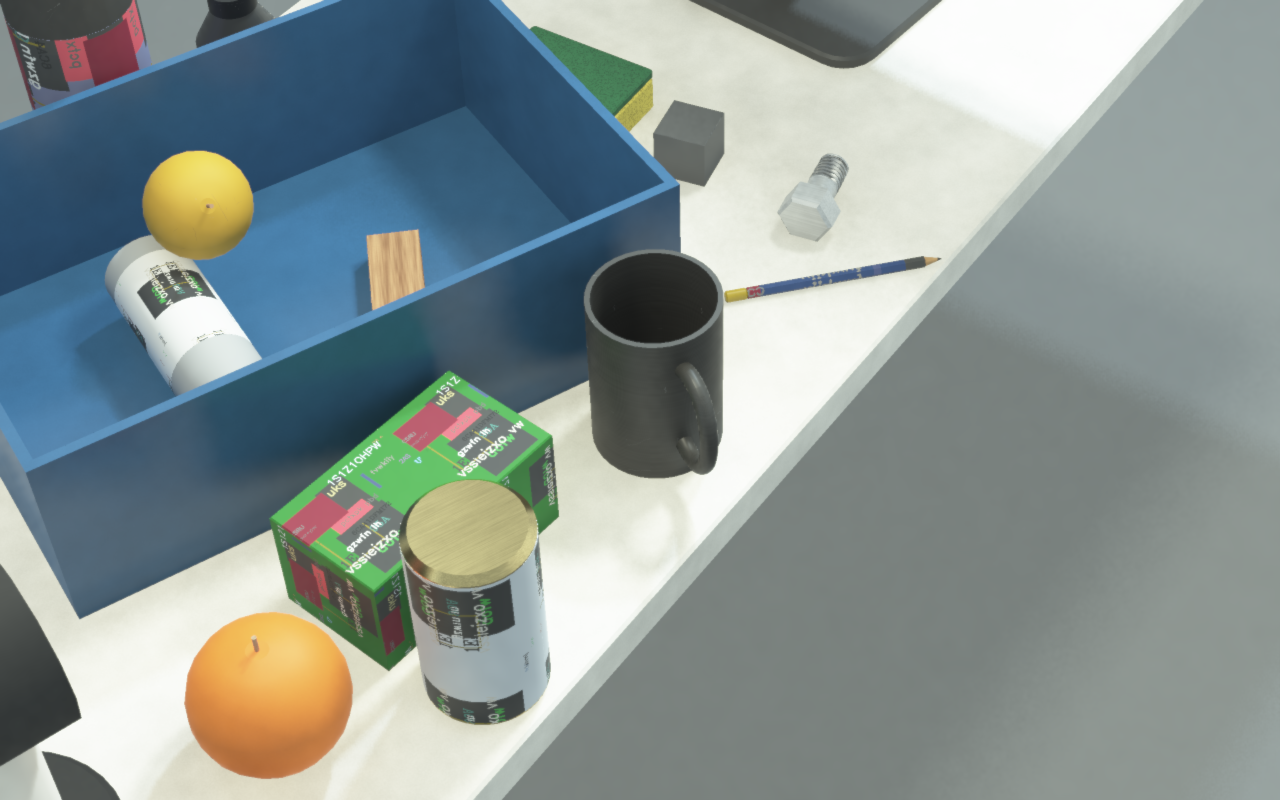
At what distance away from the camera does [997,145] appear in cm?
136.5

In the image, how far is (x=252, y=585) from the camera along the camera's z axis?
113.9 centimetres

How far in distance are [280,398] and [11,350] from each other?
0.800 feet

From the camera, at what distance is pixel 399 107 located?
53.89 inches

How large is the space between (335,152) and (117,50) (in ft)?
0.56

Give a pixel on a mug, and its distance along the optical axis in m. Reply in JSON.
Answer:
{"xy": [656, 381], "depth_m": 1.124}

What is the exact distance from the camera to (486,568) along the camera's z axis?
988 millimetres

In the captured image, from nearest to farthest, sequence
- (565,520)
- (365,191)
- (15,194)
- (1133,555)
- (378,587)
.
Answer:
(378,587) < (565,520) < (15,194) < (365,191) < (1133,555)

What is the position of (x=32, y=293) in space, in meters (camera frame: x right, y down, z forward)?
(-0.369, -0.065, 1.290)

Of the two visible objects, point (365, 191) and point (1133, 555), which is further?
point (1133, 555)

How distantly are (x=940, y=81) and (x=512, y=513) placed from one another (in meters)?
0.55

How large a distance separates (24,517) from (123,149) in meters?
0.24

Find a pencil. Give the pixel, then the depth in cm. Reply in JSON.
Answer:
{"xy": [828, 278], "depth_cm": 127.8}

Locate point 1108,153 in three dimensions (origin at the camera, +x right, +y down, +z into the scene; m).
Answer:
(0.565, -0.297, 2.562)

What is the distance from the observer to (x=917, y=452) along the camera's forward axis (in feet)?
7.38

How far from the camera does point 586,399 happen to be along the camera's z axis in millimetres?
1224

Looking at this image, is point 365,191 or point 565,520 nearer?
point 565,520

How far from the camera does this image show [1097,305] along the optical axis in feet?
7.84

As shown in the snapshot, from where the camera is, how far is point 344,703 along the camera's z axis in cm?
103.3
